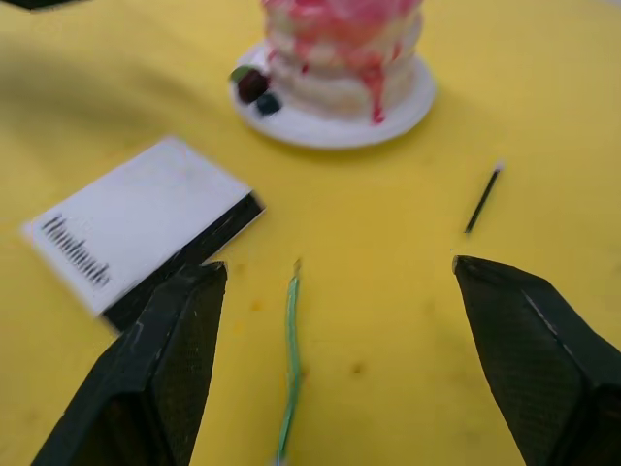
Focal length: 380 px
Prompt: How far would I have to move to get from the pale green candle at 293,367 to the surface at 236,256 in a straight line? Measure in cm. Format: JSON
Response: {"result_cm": 5.7}

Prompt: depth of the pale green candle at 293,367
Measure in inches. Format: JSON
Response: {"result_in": 5.6}

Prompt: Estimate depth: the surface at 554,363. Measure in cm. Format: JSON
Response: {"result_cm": 6.4}

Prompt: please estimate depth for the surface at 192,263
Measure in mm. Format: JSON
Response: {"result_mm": 166}

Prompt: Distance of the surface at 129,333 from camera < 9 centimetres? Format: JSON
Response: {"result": true}

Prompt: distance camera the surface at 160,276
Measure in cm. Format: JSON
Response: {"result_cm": 15.9}

